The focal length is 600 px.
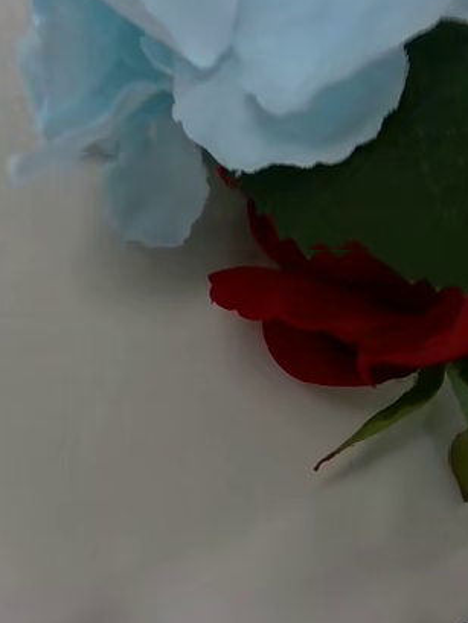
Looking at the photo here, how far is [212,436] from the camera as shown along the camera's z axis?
5.82 inches

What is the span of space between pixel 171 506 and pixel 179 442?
0.051 feet

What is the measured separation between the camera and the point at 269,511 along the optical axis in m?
0.147

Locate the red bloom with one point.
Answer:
(369, 325)

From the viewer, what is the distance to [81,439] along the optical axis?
0.464ft

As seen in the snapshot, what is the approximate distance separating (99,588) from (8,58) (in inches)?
5.28

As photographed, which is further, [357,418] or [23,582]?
[357,418]

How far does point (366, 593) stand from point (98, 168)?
0.129 m

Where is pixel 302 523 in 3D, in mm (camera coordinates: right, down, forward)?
(17, 54, 148)

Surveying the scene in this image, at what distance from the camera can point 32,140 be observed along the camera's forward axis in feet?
0.502

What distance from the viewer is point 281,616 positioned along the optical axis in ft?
0.469

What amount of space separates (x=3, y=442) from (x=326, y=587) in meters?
0.087

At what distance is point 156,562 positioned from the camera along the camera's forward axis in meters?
0.139

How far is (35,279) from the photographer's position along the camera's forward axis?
0.480 ft

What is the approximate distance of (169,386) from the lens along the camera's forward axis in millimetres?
148

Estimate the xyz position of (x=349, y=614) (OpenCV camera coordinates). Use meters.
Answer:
(0.029, 0.077, 0.147)
